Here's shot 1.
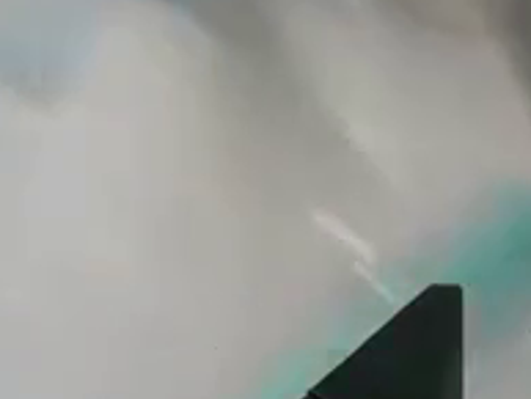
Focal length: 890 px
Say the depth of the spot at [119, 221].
around 35.1 centimetres
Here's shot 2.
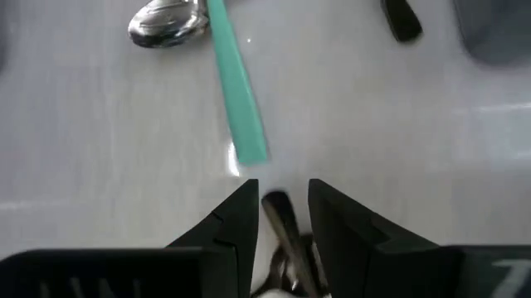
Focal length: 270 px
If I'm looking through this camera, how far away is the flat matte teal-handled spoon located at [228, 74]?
around 17.5 centimetres
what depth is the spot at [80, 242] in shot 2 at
around 18.1 centimetres
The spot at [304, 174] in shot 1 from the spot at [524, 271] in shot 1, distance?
around 10.1 centimetres
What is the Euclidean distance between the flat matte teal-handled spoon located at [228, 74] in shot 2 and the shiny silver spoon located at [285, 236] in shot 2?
around 10.7 centimetres
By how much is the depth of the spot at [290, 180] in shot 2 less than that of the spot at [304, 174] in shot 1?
15.5 centimetres
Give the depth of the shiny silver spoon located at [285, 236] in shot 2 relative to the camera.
around 16.2 centimetres
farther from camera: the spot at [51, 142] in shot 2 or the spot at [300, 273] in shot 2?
the spot at [51, 142] in shot 2
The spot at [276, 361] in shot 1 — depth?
around 28.2 centimetres
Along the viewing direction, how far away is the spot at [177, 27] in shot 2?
around 18.2 centimetres
